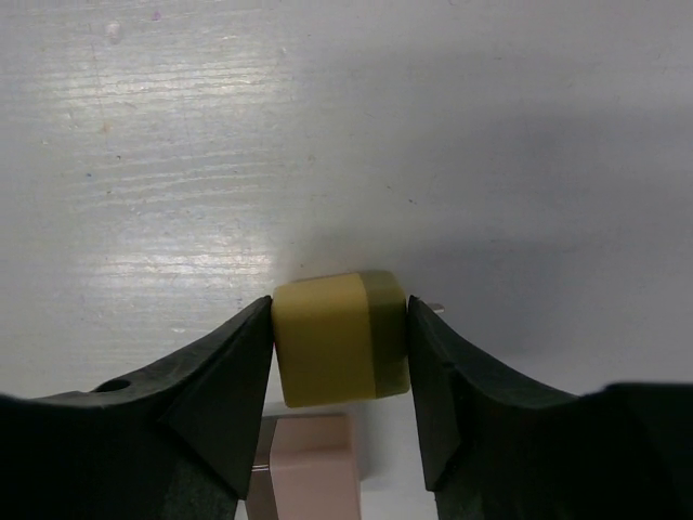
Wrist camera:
What's the camera's distance to the spot at pixel (530, 245) (centimeters)? Number only. 15.9
What distance separates the spot at pixel (360, 221) from the camera (centimeters)? Number only. 15.7
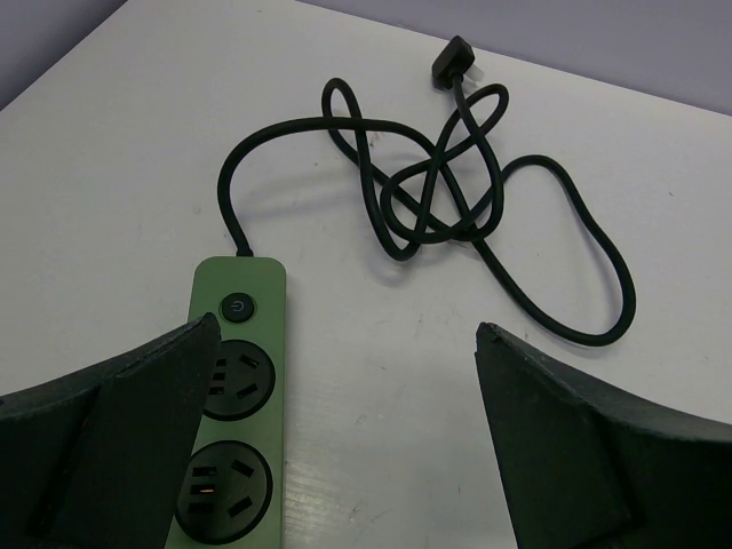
What's the camera's distance to the spot at pixel (647, 34) (centimeters)? Number only. 39.3
What distance separates the spot at pixel (167, 470) from the camera (centimeters)? Number only. 11.3
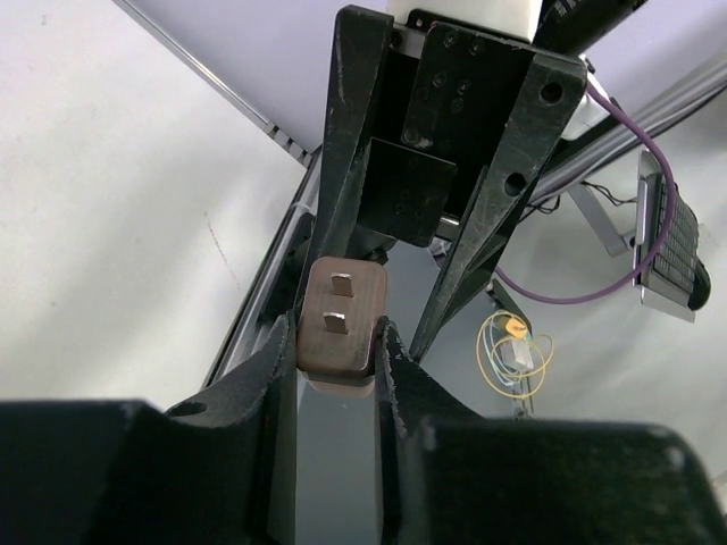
What's the camera's distance to the spot at pixel (181, 184) (centimeters)? Number only. 50.1
What distance separates the spot at pixel (653, 28) from the camera (centimeters)? Number only. 59.4
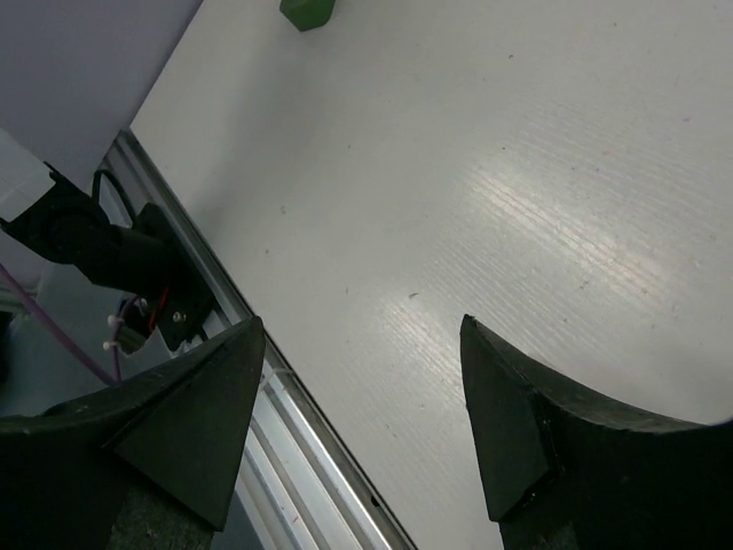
What's the camera's distance to the spot at pixel (317, 400) (centimeters)? Number only. 33.2
What distance separates the spot at pixel (596, 322) from the camera (centimeters)? Number only. 23.9
